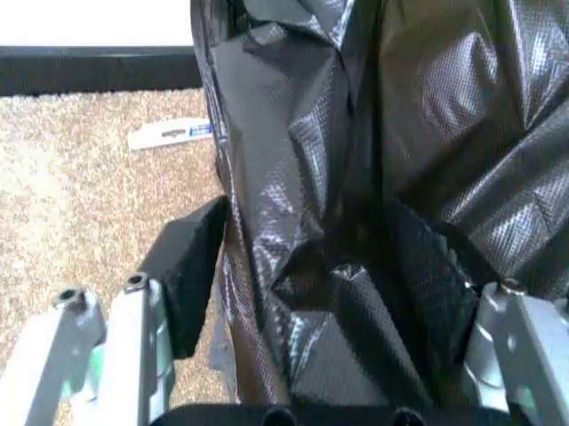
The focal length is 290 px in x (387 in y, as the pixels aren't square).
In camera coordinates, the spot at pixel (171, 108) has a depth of 37.7 cm.
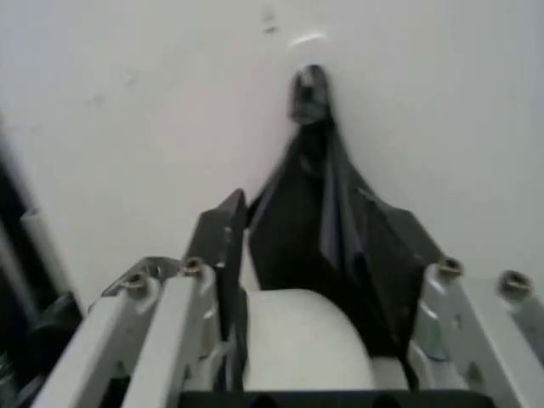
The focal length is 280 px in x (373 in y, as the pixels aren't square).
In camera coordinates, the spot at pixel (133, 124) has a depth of 54.4 cm.
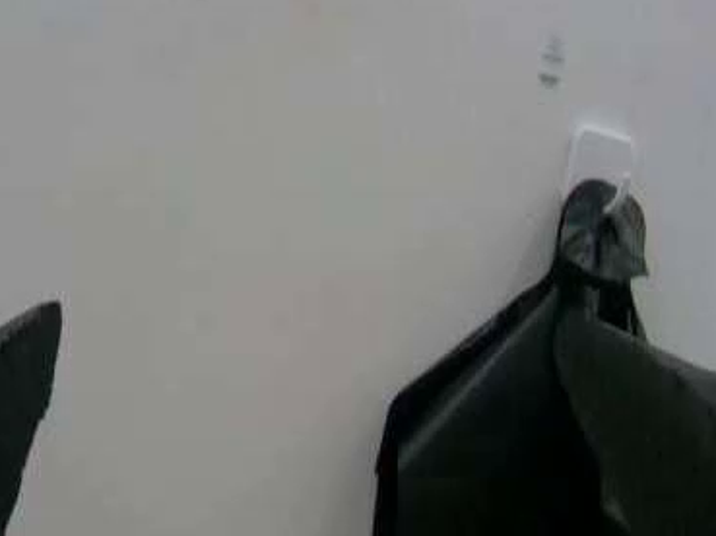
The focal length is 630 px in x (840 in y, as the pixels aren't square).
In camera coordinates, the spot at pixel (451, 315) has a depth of 52.1 cm.
